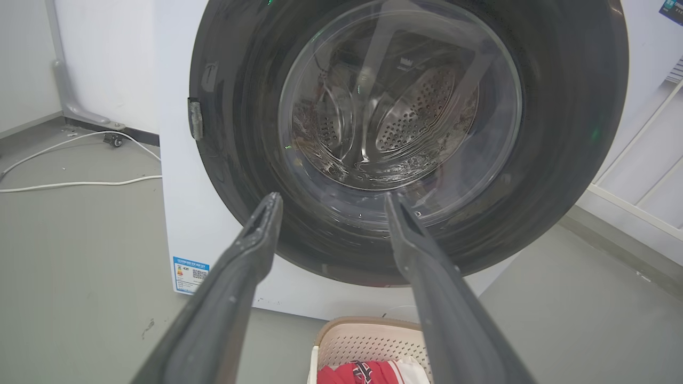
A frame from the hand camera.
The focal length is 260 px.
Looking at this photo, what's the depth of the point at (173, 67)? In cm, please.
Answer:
31.1 cm
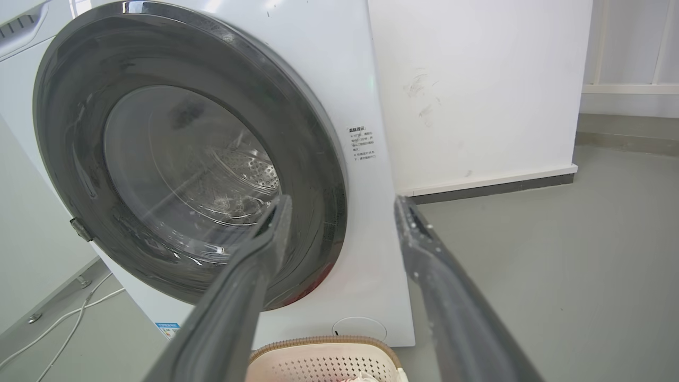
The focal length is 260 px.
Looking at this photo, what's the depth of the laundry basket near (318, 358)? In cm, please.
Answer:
51.2 cm
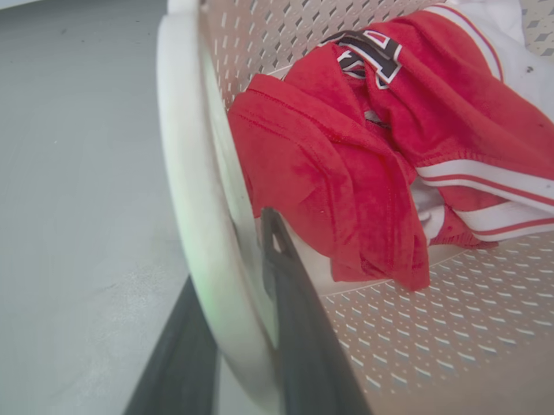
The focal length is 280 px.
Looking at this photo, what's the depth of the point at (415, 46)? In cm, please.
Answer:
19.6 cm
